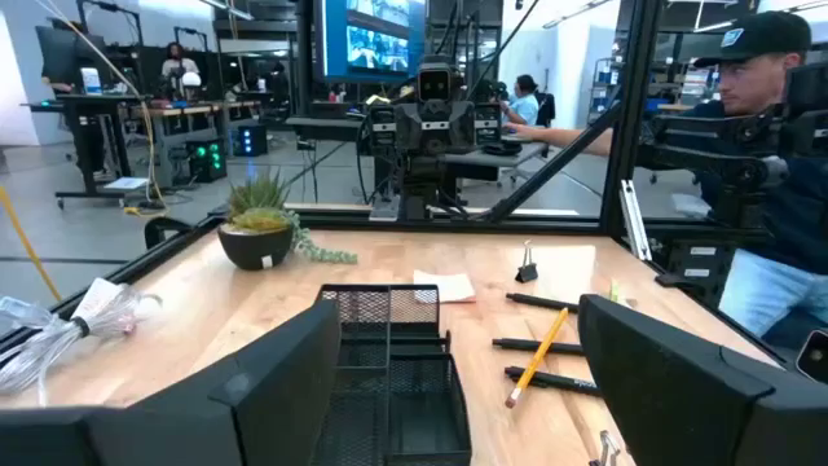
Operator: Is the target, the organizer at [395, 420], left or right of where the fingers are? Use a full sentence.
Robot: Relative to my fingers, the organizer at [395, 420] is on my left.
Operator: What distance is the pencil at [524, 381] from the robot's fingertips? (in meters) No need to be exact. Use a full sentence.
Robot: Right now, the pencil at [524, 381] is 0.28 m from the gripper tips.
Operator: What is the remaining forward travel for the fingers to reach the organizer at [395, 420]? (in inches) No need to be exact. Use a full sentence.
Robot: In the gripper's forward direction, the gap from the tips to the organizer at [395, 420] measures 6 in.
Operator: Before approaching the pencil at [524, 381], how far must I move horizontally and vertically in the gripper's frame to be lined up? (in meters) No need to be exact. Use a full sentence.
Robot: The gripper should go 0.08 m to the right and 0.18 m down.
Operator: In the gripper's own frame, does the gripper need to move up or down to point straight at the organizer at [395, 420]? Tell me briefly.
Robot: Shift down.
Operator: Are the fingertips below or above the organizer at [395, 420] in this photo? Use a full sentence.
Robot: In the photo, the fingertips are above the organizer at [395, 420].
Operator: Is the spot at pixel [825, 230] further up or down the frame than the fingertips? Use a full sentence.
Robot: In the frame, the spot at pixel [825, 230] appears further up.
